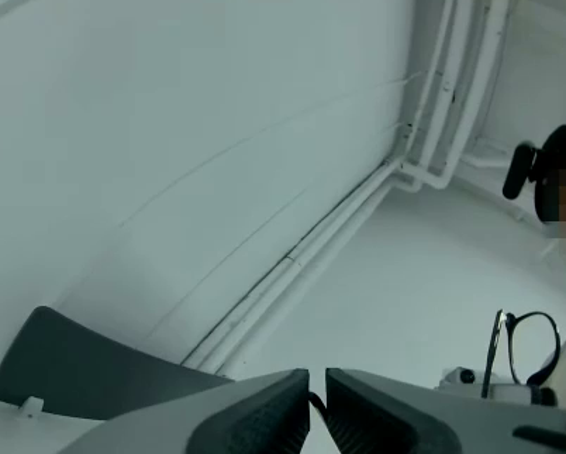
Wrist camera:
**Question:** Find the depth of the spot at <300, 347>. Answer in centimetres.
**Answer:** 90.0cm

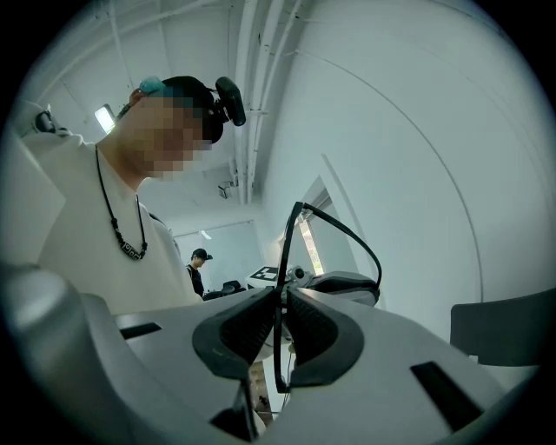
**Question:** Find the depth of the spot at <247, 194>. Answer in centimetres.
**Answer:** 254.2cm

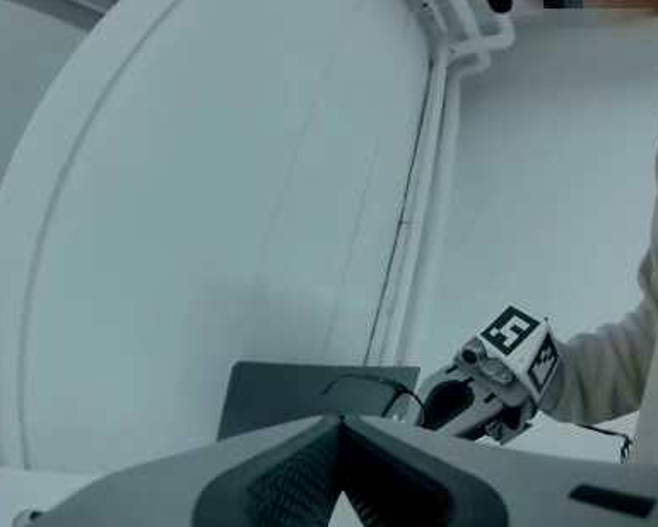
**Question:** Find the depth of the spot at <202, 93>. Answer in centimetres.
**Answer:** 50.8cm

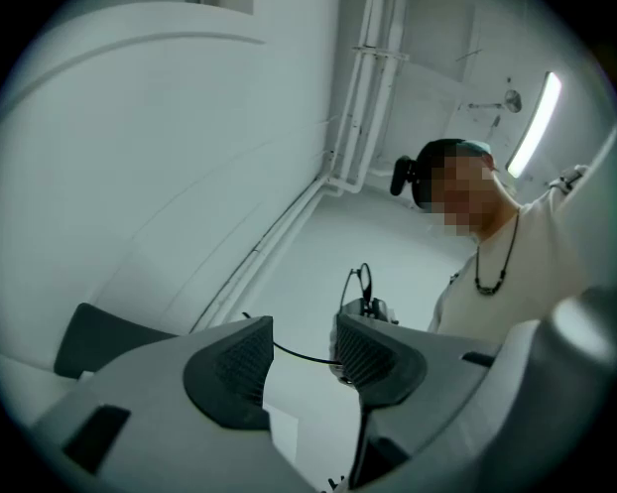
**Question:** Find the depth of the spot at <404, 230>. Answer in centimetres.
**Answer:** 161.2cm

